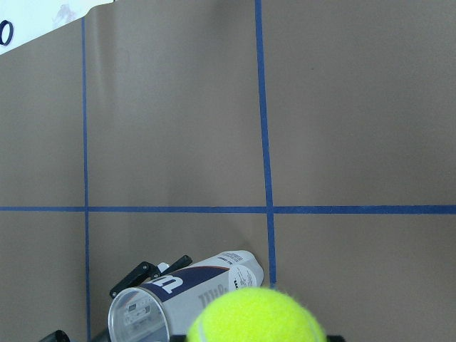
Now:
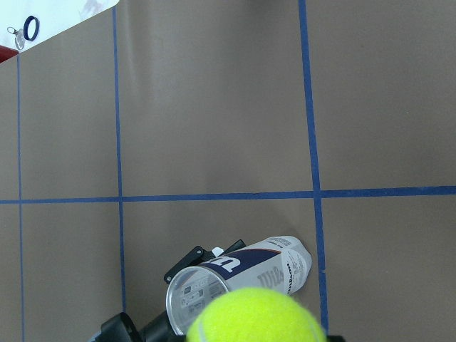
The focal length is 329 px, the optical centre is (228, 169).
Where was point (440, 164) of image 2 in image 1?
[380, 184]
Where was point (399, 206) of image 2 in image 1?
[343, 223]
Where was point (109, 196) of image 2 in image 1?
[75, 205]
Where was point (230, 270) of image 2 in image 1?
[170, 291]
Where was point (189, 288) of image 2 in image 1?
[134, 305]
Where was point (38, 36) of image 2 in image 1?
[12, 41]
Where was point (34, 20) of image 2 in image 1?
[8, 24]
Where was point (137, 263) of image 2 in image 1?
[101, 274]
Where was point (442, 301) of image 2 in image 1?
[380, 316]
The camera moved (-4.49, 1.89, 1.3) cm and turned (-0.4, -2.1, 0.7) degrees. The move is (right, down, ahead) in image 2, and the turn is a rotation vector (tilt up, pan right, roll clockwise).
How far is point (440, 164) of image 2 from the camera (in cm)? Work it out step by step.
In image 1: (380, 184)
Lens distortion: small
With the camera's turn undone = (380, 184) rotated by (0.4, 2.1, -0.7) degrees = (395, 180)
Disparity in x = 395 − 440 = -45 px
Pixels from centre = 395 − 228 = 167 px
Depth = (focal length × move right − pixels from centre × move ahead) / disparity = (329 × (-4.49) − 167 × 1.3) / (-45) = (-1477.21 − 217.1) / (-45) = -1694.31 / (-45) = 37.7 cm
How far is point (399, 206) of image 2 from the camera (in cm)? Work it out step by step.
In image 1: (343, 223)
Lens distortion: small
With the camera's turn undone = (343, 223) rotated by (0.4, 2.1, -0.7) degrees = (357, 220)
Disparity in x = 357 − 399 = -42 px
Pixels from centre = 357 − 228 = 129 px
Depth = (focal length × move right − pixels from centre × move ahead) / disparity = (329 × (-4.49) − 129 × 1.3) / (-42) = (-1477.21 − 167.7) / (-42) = -1644.91 / (-42) = 39.2 cm
